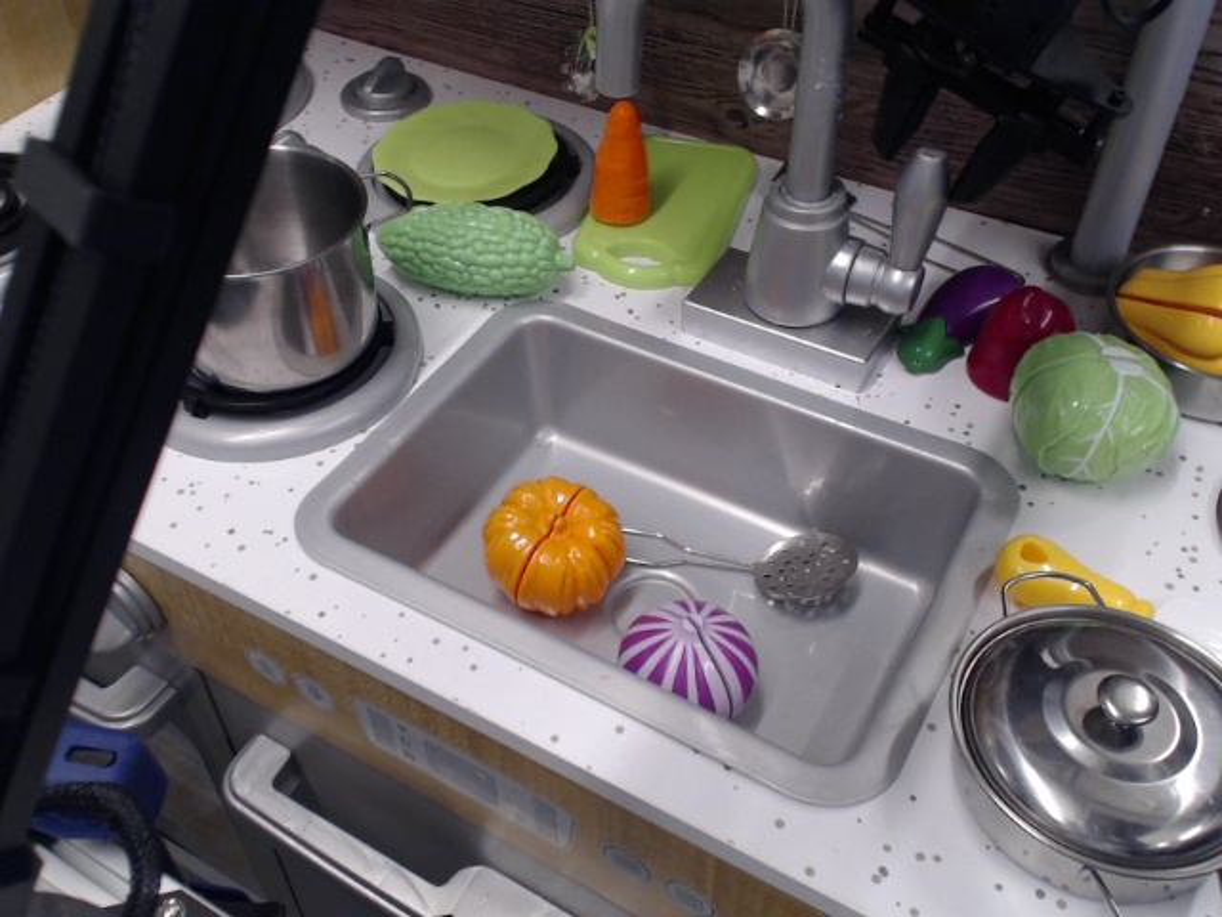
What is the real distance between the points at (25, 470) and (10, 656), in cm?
3.2
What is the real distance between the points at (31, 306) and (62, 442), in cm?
1.9
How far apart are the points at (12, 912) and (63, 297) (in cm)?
11.0
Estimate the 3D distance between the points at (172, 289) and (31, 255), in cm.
2.0
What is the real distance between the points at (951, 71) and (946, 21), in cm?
2.2
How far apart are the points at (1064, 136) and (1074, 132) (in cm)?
0.4
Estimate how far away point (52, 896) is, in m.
0.269
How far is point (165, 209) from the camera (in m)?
0.156
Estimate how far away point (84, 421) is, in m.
0.164
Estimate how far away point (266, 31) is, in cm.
15.4
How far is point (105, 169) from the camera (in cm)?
15.3
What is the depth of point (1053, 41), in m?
0.429
